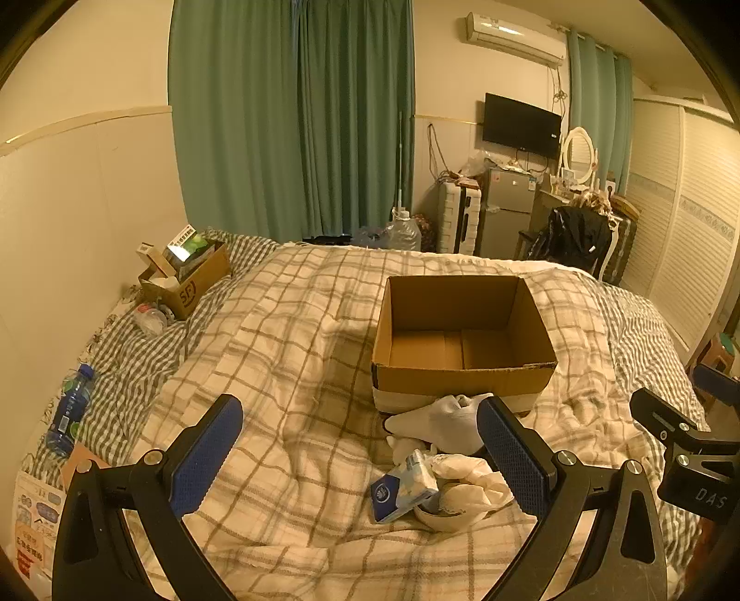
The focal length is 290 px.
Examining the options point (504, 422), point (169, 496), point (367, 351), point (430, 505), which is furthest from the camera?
point (367, 351)

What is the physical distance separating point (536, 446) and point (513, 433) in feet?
0.034

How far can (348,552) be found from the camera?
190 mm

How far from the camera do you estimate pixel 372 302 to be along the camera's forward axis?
0.489 meters

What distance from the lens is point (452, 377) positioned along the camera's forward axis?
26.6 cm

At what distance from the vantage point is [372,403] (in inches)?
13.73

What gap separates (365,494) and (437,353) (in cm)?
22.4

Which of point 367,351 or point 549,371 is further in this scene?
point 367,351

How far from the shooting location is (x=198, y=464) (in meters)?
0.065

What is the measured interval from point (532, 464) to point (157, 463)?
106 mm

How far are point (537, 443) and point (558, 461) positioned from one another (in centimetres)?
1.0

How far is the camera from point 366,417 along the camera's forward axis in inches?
13.11

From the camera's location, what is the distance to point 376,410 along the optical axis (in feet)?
1.113

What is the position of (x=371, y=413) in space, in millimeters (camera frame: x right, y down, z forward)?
(7, 130, 336)

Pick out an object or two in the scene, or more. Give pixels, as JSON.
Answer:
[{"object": "water bottle", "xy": [70, 411]}, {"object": "white sock", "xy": [440, 423]}, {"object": "fridge", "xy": [504, 212]}, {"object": "small cardboard box", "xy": [185, 277]}]

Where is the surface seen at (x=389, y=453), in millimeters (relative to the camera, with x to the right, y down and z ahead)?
(26, 164, 292)

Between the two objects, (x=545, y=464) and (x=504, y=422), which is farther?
(x=504, y=422)

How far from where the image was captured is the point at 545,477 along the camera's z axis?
0.183ft
